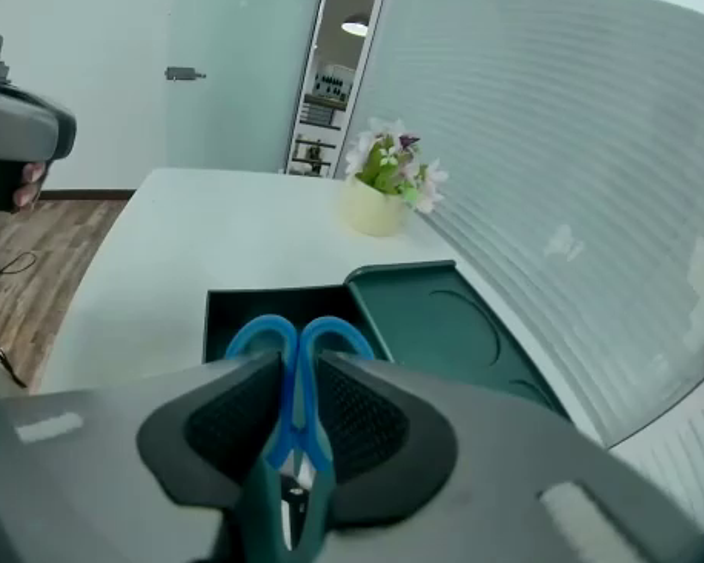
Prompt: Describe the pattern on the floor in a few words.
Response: Brown wood-grain planks

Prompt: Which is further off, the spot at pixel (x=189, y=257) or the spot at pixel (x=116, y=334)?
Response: the spot at pixel (x=189, y=257)

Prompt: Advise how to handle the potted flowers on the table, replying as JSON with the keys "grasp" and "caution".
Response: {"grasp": "Hold the pot by its sides and keep it upright", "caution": "Avoid squeezing or pulling the petals and leaves"}

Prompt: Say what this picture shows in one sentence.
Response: A gripper's dark jaws are at a pair of blue-handled scissors in front of a white table holding an open dark green container and a pale pot of flowers, with frosted glass panels behind.

